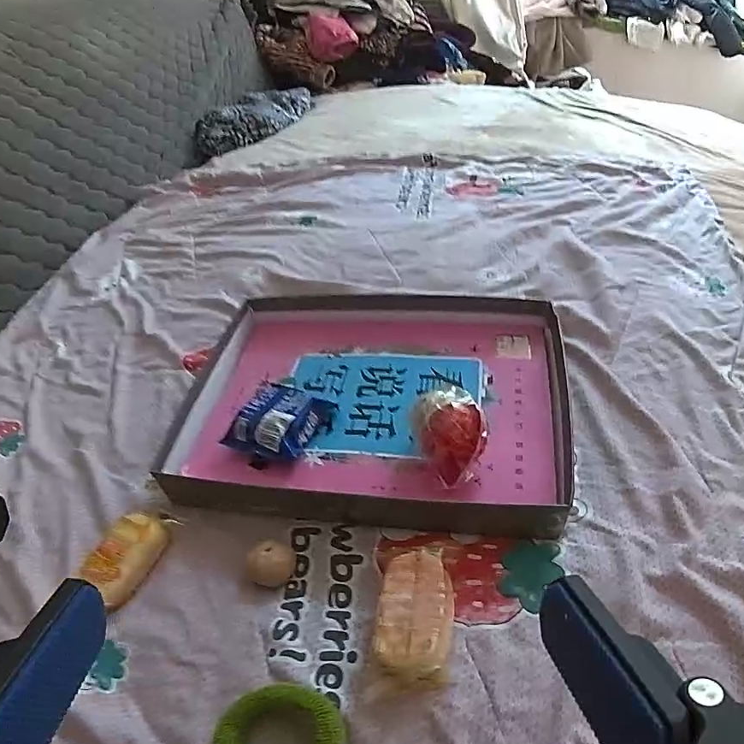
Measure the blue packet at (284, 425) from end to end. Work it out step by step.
Physical span ≈ 6.3 cm
Edge pixels: (240, 409), (314, 436)
Span in the image = sqrt((314 - 240)^2 + (436 - 409)^2) = 79 px
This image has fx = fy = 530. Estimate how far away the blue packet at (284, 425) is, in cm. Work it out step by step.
Depth = focal length * physical span / span in the image = 530 * 6.3 / 79 = 42.3 cm
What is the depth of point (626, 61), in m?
1.78
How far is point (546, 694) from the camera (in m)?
0.25
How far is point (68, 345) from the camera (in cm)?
59.0
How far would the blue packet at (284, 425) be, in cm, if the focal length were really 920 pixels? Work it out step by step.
Depth = focal length * physical span / span in the image = 920 * 6.3 / 79 = 73.4 cm
